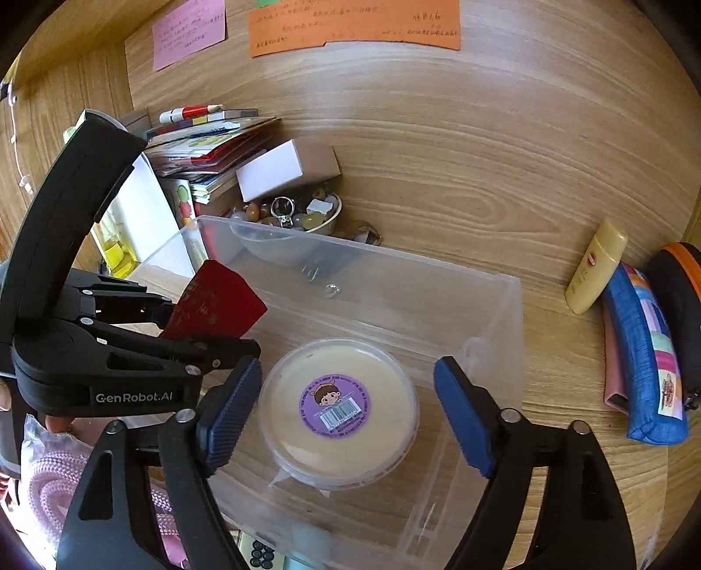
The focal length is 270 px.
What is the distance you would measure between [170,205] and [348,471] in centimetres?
27.2

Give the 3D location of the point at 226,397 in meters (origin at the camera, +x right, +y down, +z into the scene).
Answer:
(-0.040, 0.036, 0.080)

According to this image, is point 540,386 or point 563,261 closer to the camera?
point 540,386

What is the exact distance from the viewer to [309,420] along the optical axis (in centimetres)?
10.1

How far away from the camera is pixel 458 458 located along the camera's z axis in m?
0.14

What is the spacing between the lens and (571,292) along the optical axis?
215mm

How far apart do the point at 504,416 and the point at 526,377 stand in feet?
0.46

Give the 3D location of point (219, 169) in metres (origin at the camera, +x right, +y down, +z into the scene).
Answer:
(-0.110, -0.105, 0.200)

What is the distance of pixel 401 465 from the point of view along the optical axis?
0.14 meters

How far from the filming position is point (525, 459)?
0.168 feet

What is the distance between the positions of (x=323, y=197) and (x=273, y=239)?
76 mm

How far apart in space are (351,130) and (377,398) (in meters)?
0.24

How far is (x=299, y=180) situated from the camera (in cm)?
21.3

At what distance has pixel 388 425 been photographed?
0.10 metres

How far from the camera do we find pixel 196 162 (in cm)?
18.3

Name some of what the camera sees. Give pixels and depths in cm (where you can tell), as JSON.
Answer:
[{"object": "purple sticker", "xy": [338, 406], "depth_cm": 10.4}, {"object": "yellow tube", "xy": [596, 268]}, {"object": "pouch", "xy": [215, 303], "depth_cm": 14.5}, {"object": "bin", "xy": [504, 307], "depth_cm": 13.9}]

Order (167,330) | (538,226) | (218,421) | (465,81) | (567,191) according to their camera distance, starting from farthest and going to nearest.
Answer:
1. (538,226)
2. (567,191)
3. (465,81)
4. (167,330)
5. (218,421)

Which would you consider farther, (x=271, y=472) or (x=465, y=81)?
(x=465, y=81)
